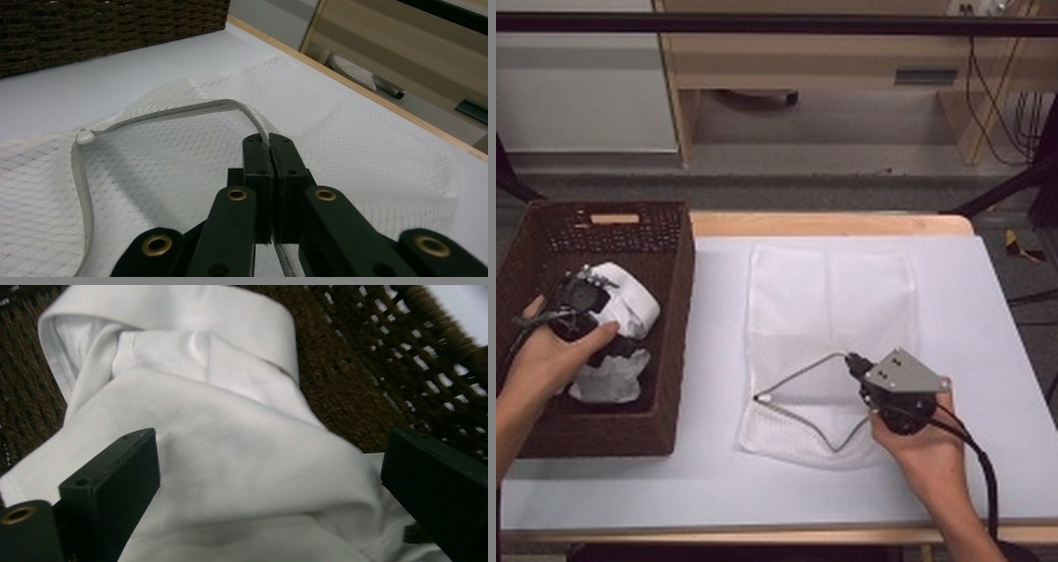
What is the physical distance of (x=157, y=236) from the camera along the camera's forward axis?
0.058 meters

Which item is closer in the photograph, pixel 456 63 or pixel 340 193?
pixel 340 193

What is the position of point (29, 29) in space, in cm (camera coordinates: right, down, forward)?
(-18.3, -9.3, 21.3)

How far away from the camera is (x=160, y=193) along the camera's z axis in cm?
17.5

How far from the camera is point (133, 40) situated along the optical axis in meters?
0.298

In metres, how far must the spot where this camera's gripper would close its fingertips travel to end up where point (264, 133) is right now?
0.013

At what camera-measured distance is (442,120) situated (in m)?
1.721

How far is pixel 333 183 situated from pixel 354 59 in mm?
1268

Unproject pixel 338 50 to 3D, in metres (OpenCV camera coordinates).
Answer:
(0.503, -0.463, 1.314)

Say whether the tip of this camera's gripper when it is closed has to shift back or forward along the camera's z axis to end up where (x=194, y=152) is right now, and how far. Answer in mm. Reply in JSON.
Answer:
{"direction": "forward", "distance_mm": 95}

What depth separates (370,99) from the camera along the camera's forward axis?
363 millimetres

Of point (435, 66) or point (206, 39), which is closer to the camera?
point (206, 39)

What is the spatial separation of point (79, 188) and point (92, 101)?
0.096 meters

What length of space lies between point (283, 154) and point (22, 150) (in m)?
0.187

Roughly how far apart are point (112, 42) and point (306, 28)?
1246mm

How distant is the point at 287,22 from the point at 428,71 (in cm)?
72.4

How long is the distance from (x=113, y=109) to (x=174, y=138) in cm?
6.4

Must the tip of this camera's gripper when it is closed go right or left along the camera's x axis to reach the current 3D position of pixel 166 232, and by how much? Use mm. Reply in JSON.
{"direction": "left", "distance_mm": 27}

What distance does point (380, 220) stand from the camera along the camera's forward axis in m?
0.204

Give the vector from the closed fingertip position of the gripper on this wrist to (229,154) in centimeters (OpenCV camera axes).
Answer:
(-2.1, 0.7, 10.3)

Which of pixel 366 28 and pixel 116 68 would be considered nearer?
pixel 116 68

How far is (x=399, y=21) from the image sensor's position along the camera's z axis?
3.657 feet

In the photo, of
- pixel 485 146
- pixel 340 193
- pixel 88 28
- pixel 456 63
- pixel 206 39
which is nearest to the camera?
pixel 340 193

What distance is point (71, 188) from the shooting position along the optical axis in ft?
0.532

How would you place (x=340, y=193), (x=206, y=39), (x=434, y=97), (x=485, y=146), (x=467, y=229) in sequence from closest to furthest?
(x=340, y=193) → (x=467, y=229) → (x=206, y=39) → (x=434, y=97) → (x=485, y=146)

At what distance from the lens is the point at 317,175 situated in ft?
0.739

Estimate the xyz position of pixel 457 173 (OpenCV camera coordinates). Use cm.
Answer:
(24.3, 4.0, 28.2)
